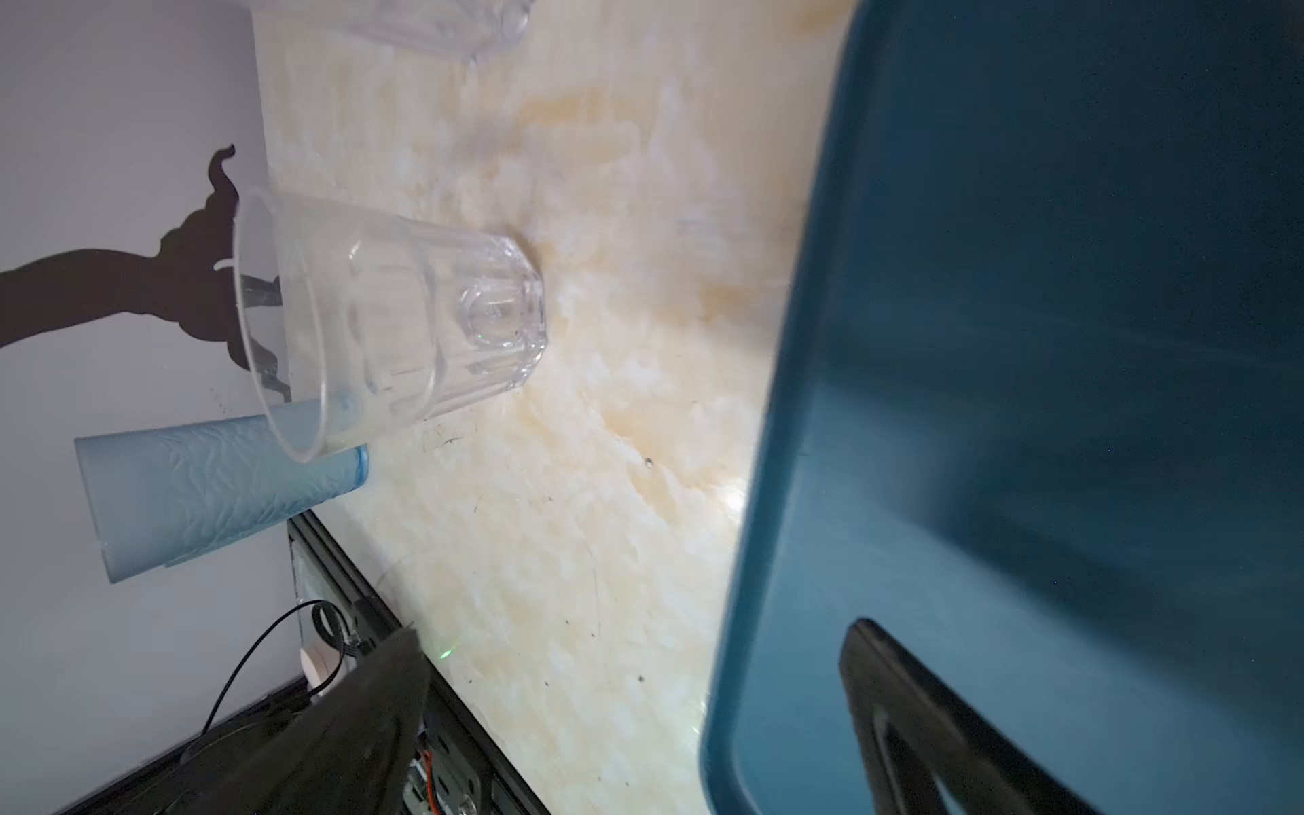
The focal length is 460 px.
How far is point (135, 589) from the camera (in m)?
0.47
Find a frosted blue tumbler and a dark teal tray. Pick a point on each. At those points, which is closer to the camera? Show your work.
Frosted blue tumbler: at (212, 487), depth ≈ 28.2 cm
Dark teal tray: at (1059, 353), depth ≈ 9.5 cm
Comparison: 9.5 < 28.2
Closer to the camera: dark teal tray
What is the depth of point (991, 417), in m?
0.10
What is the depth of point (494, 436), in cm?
24.1
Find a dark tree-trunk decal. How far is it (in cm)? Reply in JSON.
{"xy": [106, 303], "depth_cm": 39.2}
